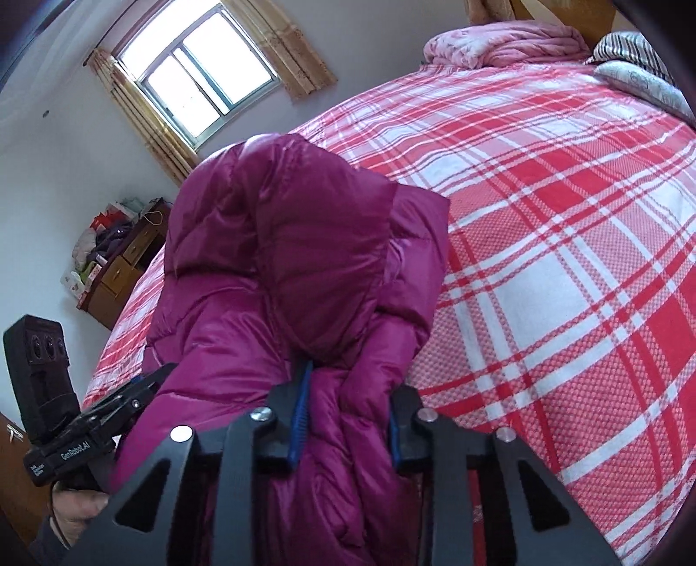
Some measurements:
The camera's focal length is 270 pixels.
point (452,170) vs point (243,346) farther: Point (452,170).
point (346,387) vs point (199,112) farther: Point (199,112).
point (554,258) vs point (363,123) farther: Point (363,123).
point (190,136) distance from lens: 171.8 cm.
